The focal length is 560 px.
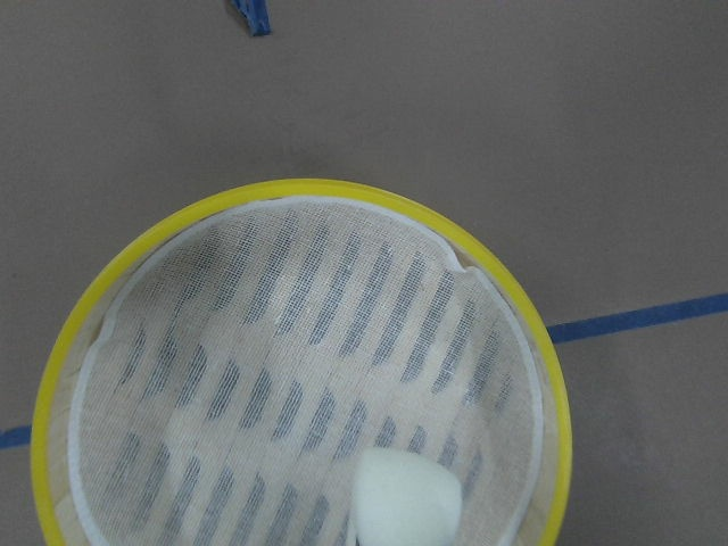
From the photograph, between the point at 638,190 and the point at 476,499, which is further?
the point at 638,190

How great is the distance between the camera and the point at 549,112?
0.905 feet

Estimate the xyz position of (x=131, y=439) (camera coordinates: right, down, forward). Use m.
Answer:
(-0.119, 0.071, 0.236)

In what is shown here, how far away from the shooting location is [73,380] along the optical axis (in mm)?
226

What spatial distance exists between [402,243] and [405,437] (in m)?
0.088

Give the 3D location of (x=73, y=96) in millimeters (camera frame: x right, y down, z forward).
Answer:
(-159, -83, 260)

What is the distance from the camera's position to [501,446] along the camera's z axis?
242 mm

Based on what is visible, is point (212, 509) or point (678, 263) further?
point (678, 263)

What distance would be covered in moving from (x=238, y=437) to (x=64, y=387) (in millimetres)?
73

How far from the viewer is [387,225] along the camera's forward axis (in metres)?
0.241

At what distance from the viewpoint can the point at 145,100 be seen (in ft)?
0.858

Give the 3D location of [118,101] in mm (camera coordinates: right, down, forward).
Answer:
(-138, -81, 261)

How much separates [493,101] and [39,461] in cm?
24.8

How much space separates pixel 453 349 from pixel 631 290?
0.342ft

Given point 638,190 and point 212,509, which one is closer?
point 212,509

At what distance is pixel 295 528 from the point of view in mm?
248

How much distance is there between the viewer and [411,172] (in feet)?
0.885

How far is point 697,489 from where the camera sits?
294 mm

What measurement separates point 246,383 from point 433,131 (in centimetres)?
14.8

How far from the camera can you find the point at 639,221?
0.283m
